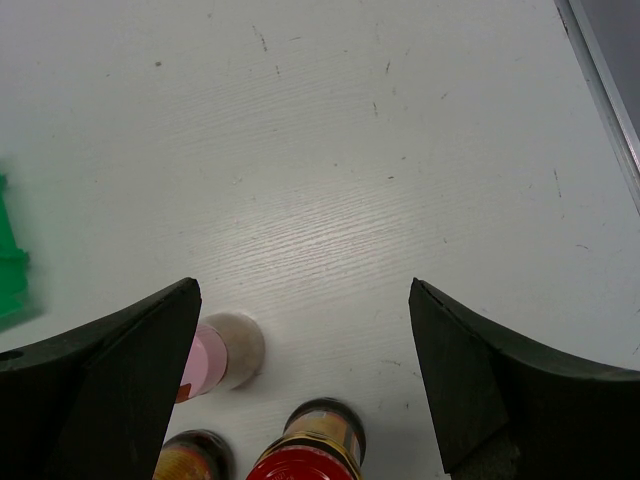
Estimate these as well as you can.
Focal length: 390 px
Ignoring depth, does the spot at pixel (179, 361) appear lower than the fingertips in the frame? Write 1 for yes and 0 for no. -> 1.
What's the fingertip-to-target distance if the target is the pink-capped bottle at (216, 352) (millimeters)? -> About 131 mm from the pink-capped bottle at (216, 352).
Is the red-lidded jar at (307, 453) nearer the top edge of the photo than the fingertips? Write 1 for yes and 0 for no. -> 0.
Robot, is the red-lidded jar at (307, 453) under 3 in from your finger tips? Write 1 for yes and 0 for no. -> 0
